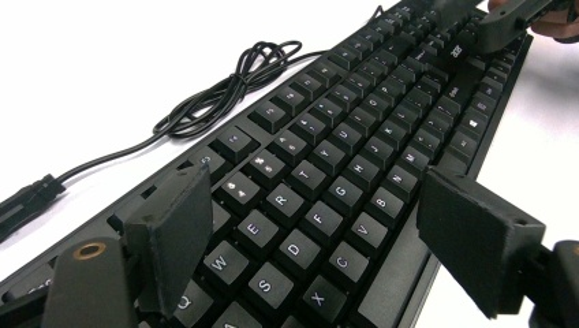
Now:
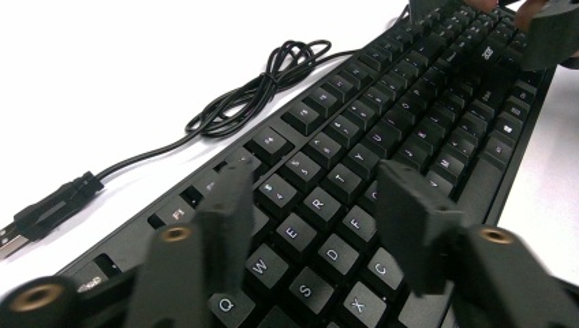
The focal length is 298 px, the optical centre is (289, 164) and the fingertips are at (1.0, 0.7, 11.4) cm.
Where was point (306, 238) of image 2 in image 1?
[268, 234]
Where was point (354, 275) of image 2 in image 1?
[315, 269]
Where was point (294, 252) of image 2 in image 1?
[255, 248]
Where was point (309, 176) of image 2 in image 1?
[272, 174]
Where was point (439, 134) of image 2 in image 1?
[405, 130]
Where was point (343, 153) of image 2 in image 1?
[308, 150]
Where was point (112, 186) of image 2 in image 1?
[76, 189]
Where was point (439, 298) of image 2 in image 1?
[400, 288]
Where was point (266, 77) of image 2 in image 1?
[236, 78]
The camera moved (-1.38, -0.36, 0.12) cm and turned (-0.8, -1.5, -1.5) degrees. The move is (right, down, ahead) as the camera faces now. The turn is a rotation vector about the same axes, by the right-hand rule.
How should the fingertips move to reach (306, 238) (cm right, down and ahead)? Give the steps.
Same point in image 1: (268, 234)
Lens distortion: small
Corrected for the turn = (268, 234) rotated by (0.8, 1.5, 1.5) degrees = (274, 229)
Parallax in x = 274 - 306 = -32 px
Pixels from centre = 274 - 289 = -15 px
Depth = (focal length × move right - pixels from centre × move ahead) / parallax = (298 × (-1.38) - (-15) × 0.12) / (-32) = (-411.24 - (-1.8)) / (-32) = -409.44 / (-32) = 12.8 cm
Right of the camera = (x - centre x) × depth / focal length = (306 - 289) × 12.8 / 298 = 0.7 cm
Down from the camera = (y - centre y) × depth / focal length = (238 - 164) × 12.8 / 298 = 3.2 cm
Offset = (right, down, depth) - fingertips = (0.7, 3.2, 12.8) - (1.0, 0.7, 11.4) = (-0.3, 2.5, 1.4) cm
Would closing now pinch that exact spot? no
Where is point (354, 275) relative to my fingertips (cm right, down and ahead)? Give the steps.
Same point in image 1: (315, 269)
Lens distortion: small
Corrected for the turn = (315, 269) rotated by (0.8, 1.5, 1.5) degrees = (320, 265)
Parallax in x = 320 - 354 = -34 px
Pixels from centre = 320 - 289 = 31 px
Depth = (focal length × move right - pixels from centre × move ahead) / parallax = (298 × (-1.38) - 31 × 0.12) / (-34) = (-411.24 - 3.72) / (-34) = -414.96 / (-34) = 12.2 cm
Right of the camera = (x - centre x) × depth / focal length = (354 - 289) × 12.2 / 298 = 2.7 cm
Down from the camera = (y - centre y) × depth / focal length = (275 - 164) × 12.2 / 298 = 4.5 cm
Offset = (right, down, depth) - fingertips = (2.7, 4.5, 12.2) - (1.0, 0.7, 11.4) = (1.7, 3.8, 0.8) cm
Would closing now pinch that exact spot? no
